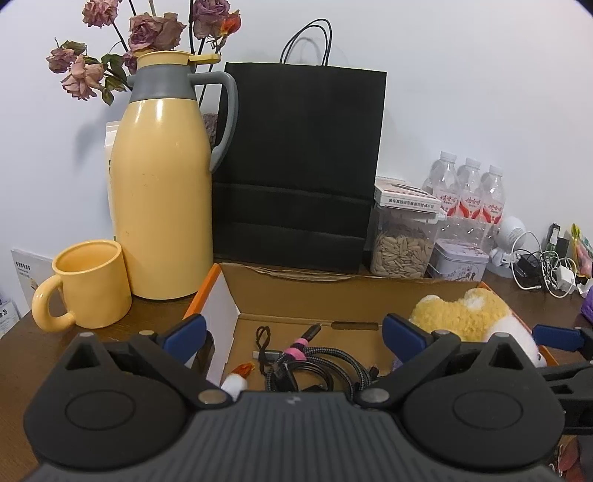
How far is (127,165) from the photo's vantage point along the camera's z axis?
0.861 feet

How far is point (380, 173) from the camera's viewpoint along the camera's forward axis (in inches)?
19.86

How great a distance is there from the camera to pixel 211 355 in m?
0.217

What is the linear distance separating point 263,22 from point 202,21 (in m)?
0.199

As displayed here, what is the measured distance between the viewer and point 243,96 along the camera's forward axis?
377 mm

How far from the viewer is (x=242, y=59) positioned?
43.1cm

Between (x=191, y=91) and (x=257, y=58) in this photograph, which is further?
(x=257, y=58)

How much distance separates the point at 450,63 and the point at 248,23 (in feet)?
1.331

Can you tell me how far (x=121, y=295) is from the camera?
0.278 meters

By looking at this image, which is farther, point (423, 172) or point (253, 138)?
point (423, 172)

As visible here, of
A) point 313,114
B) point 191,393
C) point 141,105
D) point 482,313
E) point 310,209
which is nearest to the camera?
point 191,393

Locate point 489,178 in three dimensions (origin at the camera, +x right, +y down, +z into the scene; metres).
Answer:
(0.407, -0.145, 0.461)

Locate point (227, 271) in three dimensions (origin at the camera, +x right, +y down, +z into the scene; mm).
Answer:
(-72, 25, 290)

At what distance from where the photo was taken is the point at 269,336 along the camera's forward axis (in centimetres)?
25.8

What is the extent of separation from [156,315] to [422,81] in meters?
0.591

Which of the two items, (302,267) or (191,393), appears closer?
(191,393)

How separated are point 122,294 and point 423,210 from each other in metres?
0.417

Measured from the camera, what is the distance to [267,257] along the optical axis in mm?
454

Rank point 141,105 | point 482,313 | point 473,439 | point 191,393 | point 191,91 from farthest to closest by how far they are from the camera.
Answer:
point 191,91
point 141,105
point 482,313
point 191,393
point 473,439

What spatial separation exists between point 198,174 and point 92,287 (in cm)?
18.1

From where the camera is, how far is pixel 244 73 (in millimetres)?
365

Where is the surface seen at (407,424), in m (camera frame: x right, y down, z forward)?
(0.024, 0.038, 0.047)

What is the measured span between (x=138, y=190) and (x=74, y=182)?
0.499 metres
